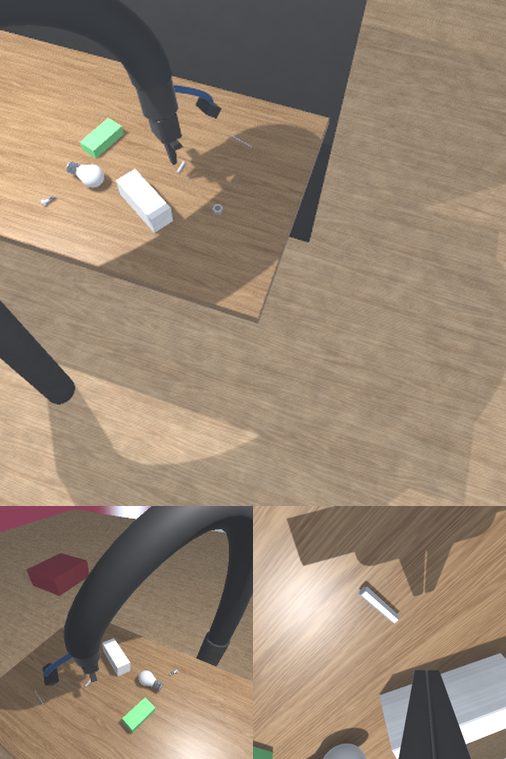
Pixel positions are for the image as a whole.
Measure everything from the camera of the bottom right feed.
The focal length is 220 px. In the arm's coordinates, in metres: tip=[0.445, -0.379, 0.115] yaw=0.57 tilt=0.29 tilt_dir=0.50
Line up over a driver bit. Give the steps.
Driver bit: at (379, 604)
Spot straight below the gripper: (403, 623)
Gap right in the image ~ -0.016 m
Gap up in the image ~ 0.023 m
Image right, in the arm's axes = (cos(yaw), sin(yaw)) = (cos(0.57), sin(0.57)) = (0.842, 0.540)
Image up, in the arm's axes = (-sin(yaw), cos(yaw)) = (-0.540, 0.842)
Move = gap right * image right + gap up * image up = -0.016 * (0.842, 0.540) + 0.023 * (-0.540, 0.842) = (-0.026, 0.011) m
Goal = tip + move = (0.445, -0.379) + (-0.026, 0.011) = (0.419, -0.368) m
Length of the move = sqrt((-0.026)**2 + 0.011**2) = 0.028 m
Lined up before the move (within 0.02 m)? 0.028 >= 0.02, so no
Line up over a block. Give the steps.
Block: at (473, 698)
Spot straight below the gripper: (403, 623)
Gap right in the image ~ 0.051 m
Gap up in the image ~ -0.066 m
Image right, in the arm's axes = (cos(yaw), sin(yaw)) = (cos(0.57), sin(0.57)) = (0.842, 0.540)
Image up, in the arm's axes = (-sin(yaw), cos(yaw)) = (-0.540, 0.842)
Move = gap right * image right + gap up * image up = 0.051 * (0.842, 0.540) + (-0.066) * (-0.540, 0.842) = (0.079, -0.028) m
Goal = tip + move = (0.445, -0.379) + (0.079, -0.028) = (0.524, -0.407) m
Length of the move = sqrt(0.079**2 + (-0.028)**2) = 0.084 m
Lined up before the move (within 0.02 m)? 0.084 >= 0.02, so no
